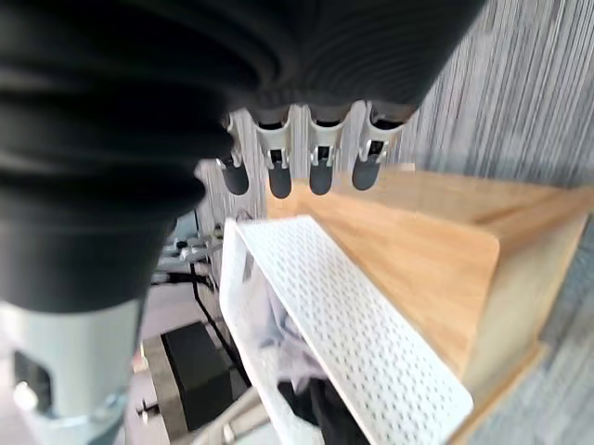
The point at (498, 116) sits 532 mm from the camera.
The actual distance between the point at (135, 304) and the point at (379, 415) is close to 264 mm.
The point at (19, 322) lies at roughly 64 mm from the camera.
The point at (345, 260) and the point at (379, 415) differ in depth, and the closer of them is the point at (379, 415).
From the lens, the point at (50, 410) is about 70 mm away.
